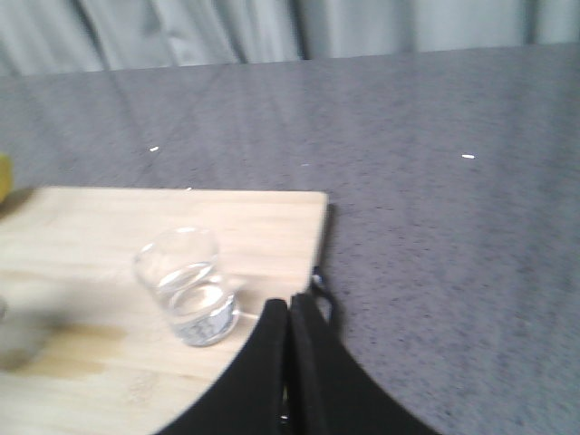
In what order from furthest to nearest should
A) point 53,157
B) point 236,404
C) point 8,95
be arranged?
point 8,95, point 53,157, point 236,404

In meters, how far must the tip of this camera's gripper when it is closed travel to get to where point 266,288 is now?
0.184

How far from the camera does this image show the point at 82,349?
0.930 feet

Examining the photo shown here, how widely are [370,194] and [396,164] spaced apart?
5.0cm

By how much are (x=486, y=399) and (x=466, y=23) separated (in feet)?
1.585

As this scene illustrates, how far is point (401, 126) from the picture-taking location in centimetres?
46.4

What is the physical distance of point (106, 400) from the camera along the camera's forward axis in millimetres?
254

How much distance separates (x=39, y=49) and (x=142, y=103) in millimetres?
282

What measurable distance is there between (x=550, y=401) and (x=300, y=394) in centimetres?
21.2

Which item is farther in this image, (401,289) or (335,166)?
(335,166)

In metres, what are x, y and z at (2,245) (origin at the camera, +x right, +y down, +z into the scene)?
(-0.246, 0.032, 0.378)

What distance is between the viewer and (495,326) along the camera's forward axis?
0.897 ft

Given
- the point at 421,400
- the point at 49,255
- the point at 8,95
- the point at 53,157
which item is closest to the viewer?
the point at 421,400

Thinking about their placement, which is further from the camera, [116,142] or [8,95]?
[8,95]

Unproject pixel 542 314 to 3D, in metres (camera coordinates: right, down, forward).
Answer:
(0.153, 0.066, 0.275)

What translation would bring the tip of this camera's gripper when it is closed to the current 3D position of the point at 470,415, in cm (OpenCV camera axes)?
(9.3, 7.7, 11.8)

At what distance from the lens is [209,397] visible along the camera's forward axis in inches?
2.80

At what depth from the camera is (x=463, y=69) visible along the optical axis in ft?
1.775

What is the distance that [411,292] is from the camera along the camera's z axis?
30.1 centimetres

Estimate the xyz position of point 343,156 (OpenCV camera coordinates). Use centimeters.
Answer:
(4.9, -5.1, 43.7)

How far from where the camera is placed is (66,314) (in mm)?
309

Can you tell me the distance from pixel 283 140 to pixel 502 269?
25.9cm

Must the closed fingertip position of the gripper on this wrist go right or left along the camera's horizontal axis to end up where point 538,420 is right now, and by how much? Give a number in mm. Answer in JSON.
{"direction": "right", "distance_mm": 125}

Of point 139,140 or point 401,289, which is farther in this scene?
point 139,140

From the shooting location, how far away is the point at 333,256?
1.105 feet

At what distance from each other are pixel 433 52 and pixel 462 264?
0.377 meters

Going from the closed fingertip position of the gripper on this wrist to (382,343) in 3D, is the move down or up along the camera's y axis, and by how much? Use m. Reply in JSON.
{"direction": "down", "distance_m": 0.052}
